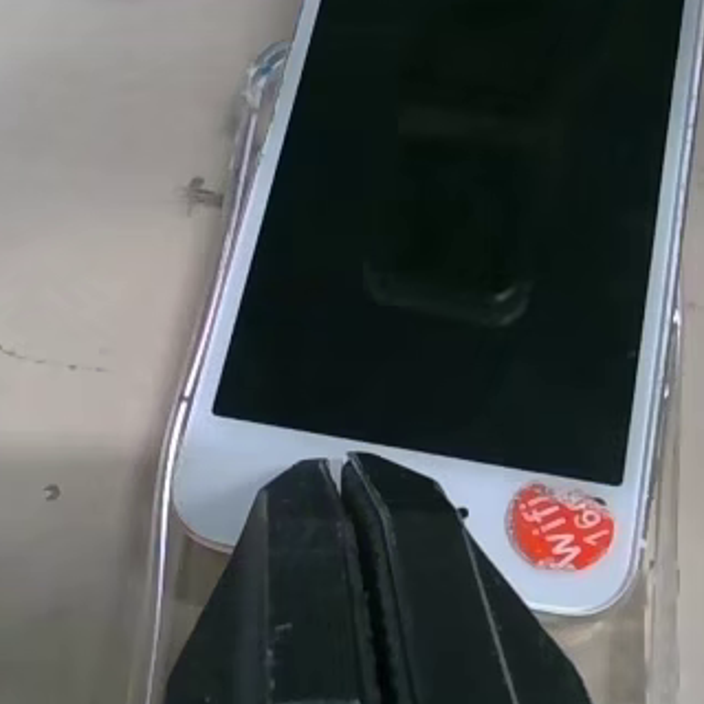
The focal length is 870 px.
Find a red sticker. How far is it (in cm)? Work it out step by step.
Position in the image: (562, 524)
Endpoints: (508, 518), (610, 545)
Apparent size = √((610 - 508)² + (545 - 518)²) = 106 px
Physical size ≈ 1.2 cm
Distance from the camera = focal length · physical size / apparent size = 870 · 1.2 / 106 = 9.8 cm
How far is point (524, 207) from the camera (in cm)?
11.6
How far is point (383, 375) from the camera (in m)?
0.111
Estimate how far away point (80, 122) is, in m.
0.144
